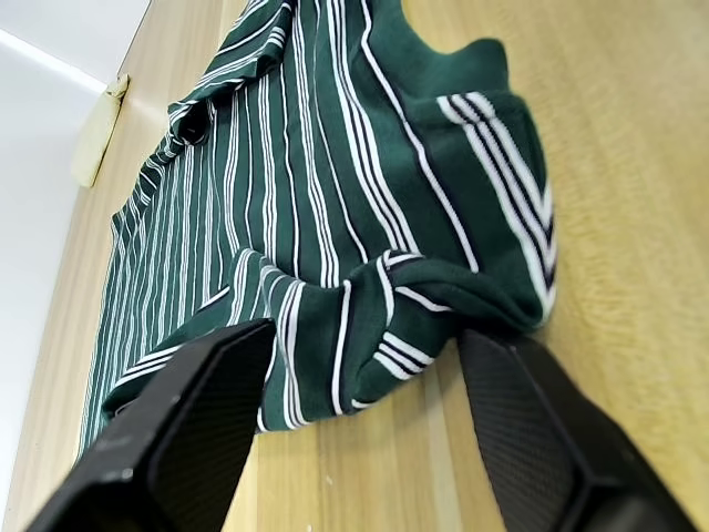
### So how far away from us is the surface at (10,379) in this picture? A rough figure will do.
about 22 in

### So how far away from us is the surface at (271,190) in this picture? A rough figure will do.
about 8 in

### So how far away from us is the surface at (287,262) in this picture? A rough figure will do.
about 7 in

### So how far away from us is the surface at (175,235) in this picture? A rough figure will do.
about 11 in

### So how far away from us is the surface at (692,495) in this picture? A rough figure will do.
about 3 in

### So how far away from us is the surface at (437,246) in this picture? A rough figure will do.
about 4 in

